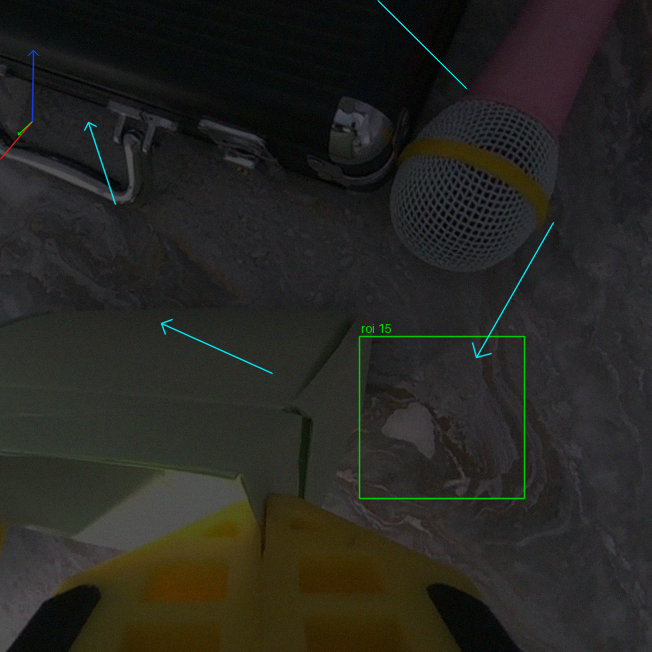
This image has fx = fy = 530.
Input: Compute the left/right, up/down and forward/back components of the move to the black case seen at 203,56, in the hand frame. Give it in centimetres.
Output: 1.8 to the left, 7.8 up and 12.5 forward
